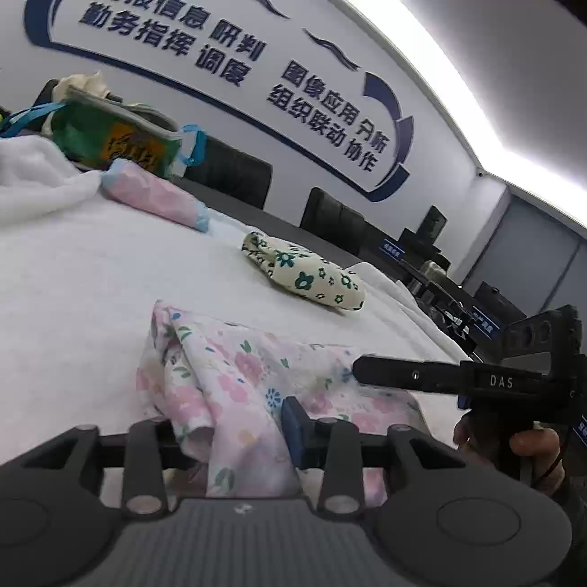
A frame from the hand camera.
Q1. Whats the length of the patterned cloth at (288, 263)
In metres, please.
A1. roughly 0.213m

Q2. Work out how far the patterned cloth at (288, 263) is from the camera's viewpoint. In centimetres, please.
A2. roughly 44.6cm

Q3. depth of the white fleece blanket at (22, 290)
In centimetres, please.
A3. roughly 20.3cm

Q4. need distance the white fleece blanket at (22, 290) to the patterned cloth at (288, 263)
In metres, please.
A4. roughly 0.331m

